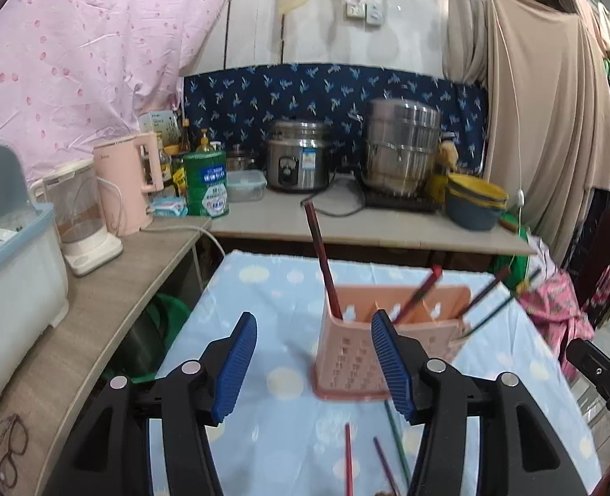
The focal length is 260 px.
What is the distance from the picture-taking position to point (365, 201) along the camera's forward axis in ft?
2.765

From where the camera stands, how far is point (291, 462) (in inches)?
8.56

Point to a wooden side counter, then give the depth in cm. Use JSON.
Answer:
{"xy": [98, 293], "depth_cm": 36.5}

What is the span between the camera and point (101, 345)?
0.272 metres

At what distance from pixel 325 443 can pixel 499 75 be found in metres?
1.376

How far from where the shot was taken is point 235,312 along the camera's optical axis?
1.380 feet

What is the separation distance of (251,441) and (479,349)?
1.259ft

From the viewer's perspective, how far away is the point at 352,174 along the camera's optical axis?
120.0 centimetres

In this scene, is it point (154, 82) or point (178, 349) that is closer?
point (178, 349)

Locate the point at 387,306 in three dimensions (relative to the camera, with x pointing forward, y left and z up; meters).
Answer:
(0.294, -0.096, -0.069)

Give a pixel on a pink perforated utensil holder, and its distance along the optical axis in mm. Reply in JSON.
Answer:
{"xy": [351, 354], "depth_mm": 249}

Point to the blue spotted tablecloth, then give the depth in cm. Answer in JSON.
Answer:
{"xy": [278, 379], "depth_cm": 31.6}

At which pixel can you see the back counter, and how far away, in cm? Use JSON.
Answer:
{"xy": [354, 225], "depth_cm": 72.2}

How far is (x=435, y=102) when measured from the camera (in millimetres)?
956

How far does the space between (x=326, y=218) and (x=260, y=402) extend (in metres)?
0.558

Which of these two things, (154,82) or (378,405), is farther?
(154,82)

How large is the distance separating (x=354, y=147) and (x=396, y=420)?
3.595ft

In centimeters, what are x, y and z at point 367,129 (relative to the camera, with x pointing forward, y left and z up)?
(79.8, -20.7, 39.6)

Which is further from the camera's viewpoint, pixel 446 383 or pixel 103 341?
pixel 103 341

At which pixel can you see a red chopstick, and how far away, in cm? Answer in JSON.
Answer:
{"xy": [348, 469], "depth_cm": 20.9}

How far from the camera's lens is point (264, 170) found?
1076mm

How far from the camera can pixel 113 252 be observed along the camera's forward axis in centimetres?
46.0
